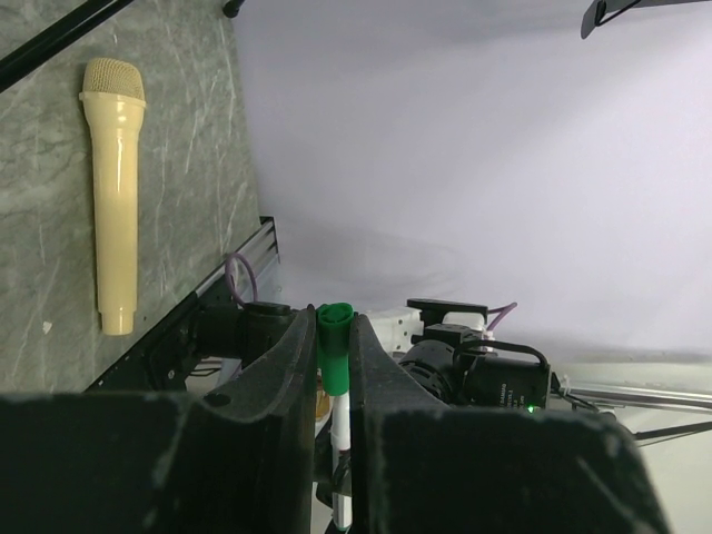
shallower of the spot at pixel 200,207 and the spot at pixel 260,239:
spot at pixel 200,207
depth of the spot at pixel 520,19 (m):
0.585
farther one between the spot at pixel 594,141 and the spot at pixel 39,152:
spot at pixel 594,141
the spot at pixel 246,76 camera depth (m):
0.668
